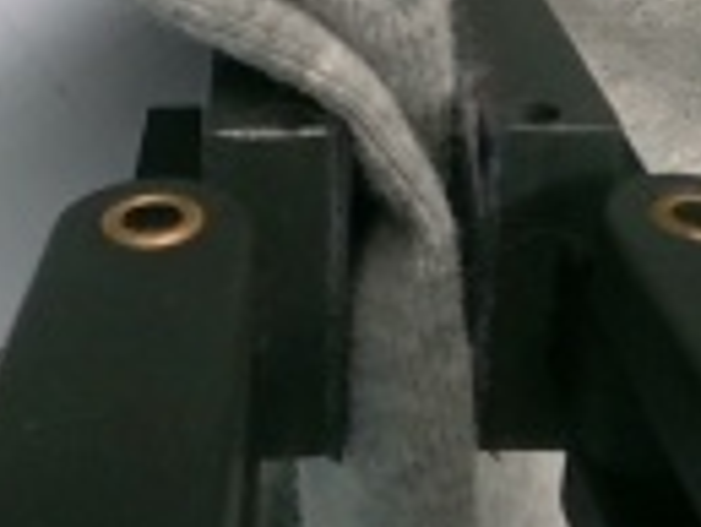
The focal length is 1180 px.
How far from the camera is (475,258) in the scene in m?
0.091

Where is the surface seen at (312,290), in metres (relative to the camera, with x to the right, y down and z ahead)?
(-0.003, 0.002, 0.088)

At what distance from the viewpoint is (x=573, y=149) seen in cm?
8.6

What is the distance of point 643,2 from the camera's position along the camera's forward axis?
12.7 centimetres

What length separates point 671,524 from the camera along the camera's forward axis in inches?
3.12

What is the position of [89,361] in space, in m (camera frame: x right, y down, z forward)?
(-0.015, 0.005, 0.066)

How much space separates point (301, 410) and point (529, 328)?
0.018 m

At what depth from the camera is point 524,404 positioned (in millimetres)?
92

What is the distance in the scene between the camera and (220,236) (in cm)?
7.8

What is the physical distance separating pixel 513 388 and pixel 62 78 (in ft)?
0.327

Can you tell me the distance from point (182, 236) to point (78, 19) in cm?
10.2

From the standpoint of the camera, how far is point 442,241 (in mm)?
91

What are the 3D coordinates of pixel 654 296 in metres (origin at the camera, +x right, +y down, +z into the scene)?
(0.018, 0.002, 0.073)

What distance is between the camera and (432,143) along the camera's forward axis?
0.095 metres

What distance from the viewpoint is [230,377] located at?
0.217 feet
